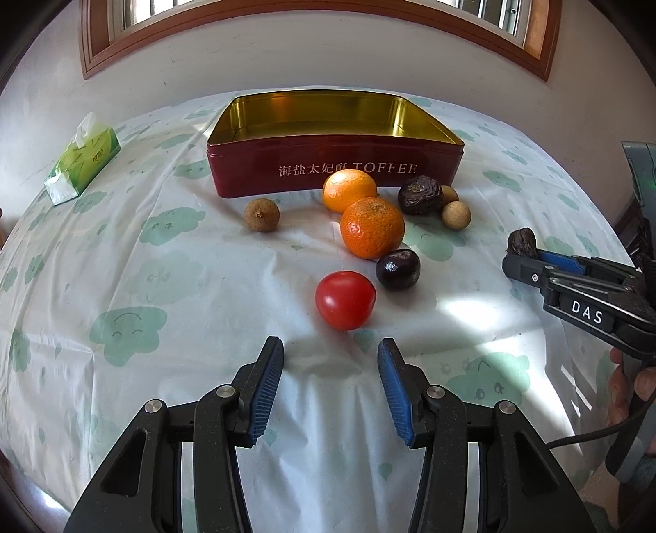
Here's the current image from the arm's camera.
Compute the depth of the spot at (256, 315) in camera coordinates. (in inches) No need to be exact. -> Around 5 inches
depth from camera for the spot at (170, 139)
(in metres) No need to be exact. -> Around 0.29 metres
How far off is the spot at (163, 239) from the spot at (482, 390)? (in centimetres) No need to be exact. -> Around 25 centimetres
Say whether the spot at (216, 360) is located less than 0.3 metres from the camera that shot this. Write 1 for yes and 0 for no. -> 1
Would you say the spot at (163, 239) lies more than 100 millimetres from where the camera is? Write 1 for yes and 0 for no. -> 1
